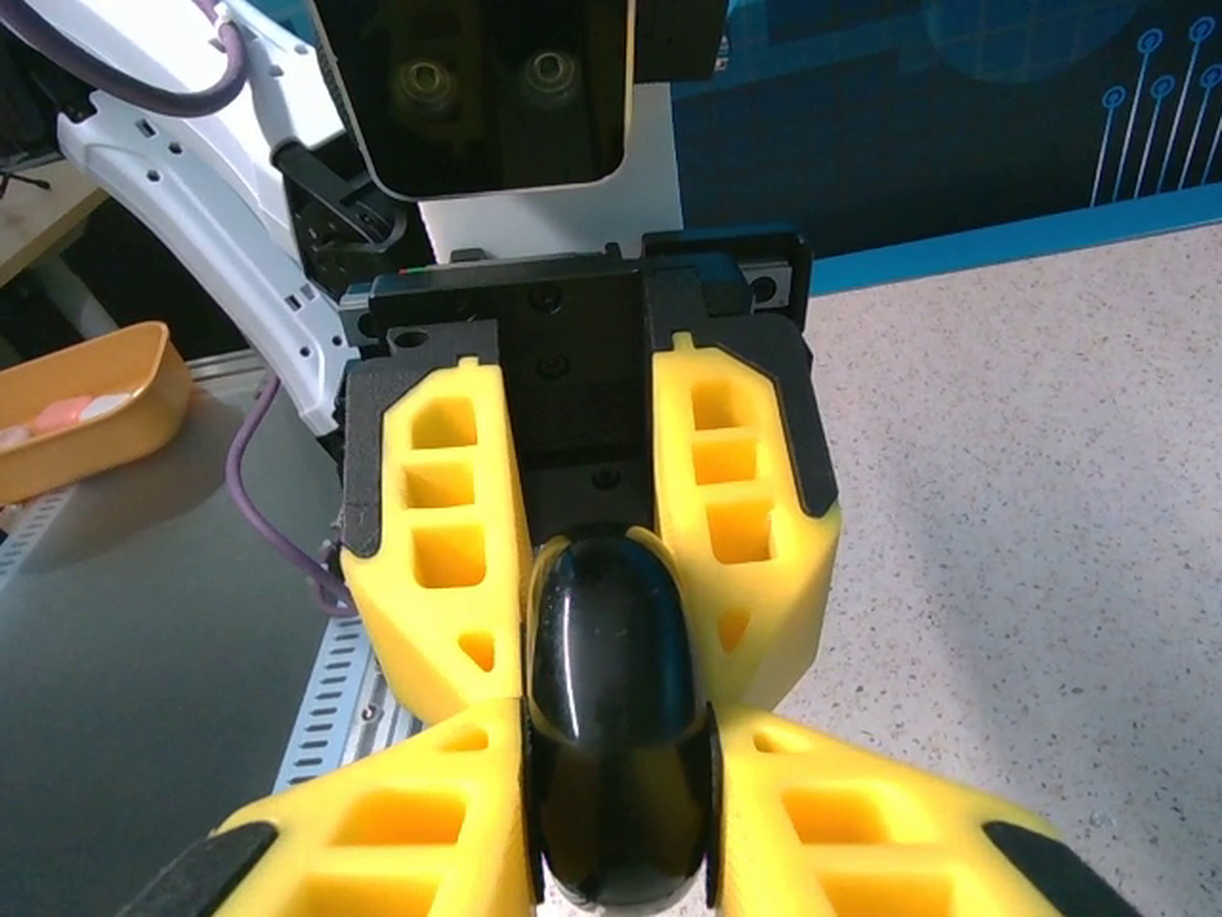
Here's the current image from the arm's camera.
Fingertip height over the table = 29.7 cm.
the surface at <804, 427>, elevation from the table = 30.2 cm.
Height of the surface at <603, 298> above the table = 31.1 cm.
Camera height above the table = 38.4 cm.
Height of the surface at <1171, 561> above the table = 0.0 cm.
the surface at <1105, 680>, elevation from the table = 0.0 cm.
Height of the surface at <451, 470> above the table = 31.1 cm.
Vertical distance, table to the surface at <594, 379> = 29.5 cm.
